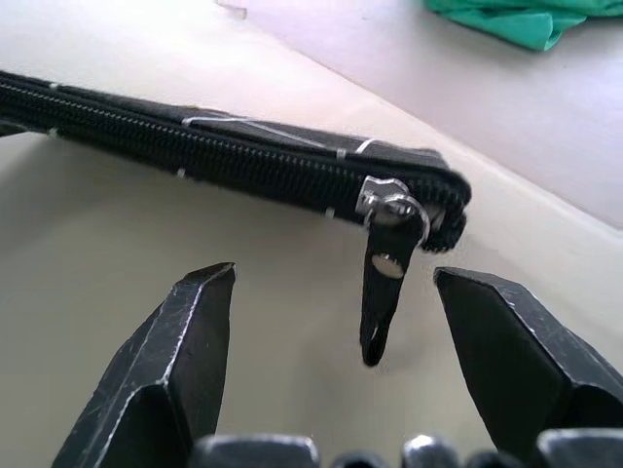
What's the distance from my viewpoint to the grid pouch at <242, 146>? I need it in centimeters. 11.6 centimeters.
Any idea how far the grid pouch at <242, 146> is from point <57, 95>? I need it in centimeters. 7.8 centimeters.
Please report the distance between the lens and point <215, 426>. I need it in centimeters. 7.2 centimeters.
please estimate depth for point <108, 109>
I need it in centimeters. 13.1 centimeters.
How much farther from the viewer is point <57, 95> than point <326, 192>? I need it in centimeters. 3.0 centimeters.
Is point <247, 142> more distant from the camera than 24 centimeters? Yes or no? No.
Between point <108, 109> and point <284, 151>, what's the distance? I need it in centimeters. 6.7 centimeters.
